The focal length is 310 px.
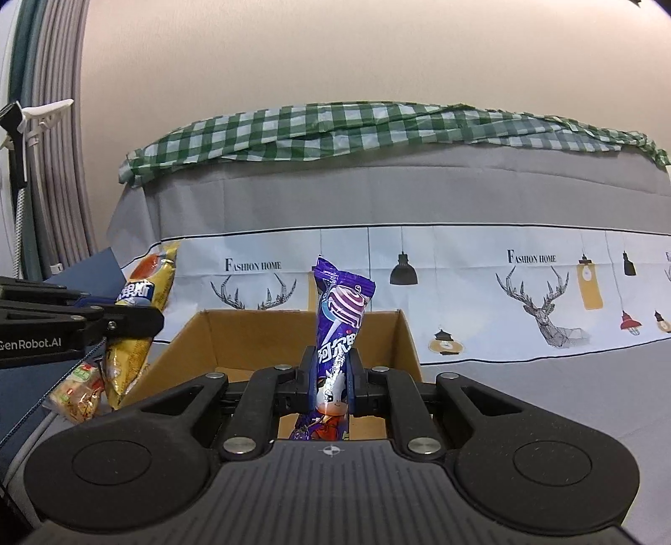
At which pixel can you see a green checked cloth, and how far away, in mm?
[336,126], 611 mm

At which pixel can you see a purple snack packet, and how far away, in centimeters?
(342, 310), 14.8 centimeters

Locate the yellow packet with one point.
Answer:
(147, 289)

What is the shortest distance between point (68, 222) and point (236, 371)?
0.916 meters

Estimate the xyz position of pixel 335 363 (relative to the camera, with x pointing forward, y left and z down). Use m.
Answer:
(0.127, -0.001, 0.034)

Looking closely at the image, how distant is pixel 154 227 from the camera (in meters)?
0.653

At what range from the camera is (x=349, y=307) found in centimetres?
15.0

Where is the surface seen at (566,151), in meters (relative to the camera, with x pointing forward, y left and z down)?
(0.562, -0.576, -0.319)

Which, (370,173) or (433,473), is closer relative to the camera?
(433,473)

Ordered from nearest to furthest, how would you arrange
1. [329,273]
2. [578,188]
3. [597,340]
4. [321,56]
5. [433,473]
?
[433,473]
[329,273]
[597,340]
[578,188]
[321,56]

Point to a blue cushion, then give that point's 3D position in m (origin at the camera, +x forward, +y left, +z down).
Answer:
(97, 262), at (0.561, 0.530, -0.043)

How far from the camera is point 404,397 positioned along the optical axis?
0.262 ft

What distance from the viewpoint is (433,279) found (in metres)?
0.615

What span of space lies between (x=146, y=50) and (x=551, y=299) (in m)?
1.349

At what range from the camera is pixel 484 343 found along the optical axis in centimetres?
51.4

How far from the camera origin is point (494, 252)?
0.599m

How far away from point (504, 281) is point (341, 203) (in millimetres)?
380

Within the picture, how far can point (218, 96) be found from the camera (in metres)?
0.738

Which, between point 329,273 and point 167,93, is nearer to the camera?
point 329,273

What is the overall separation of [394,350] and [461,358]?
0.551 feet

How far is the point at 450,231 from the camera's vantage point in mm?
617

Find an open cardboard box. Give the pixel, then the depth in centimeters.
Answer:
(235, 336), 42.5 centimeters
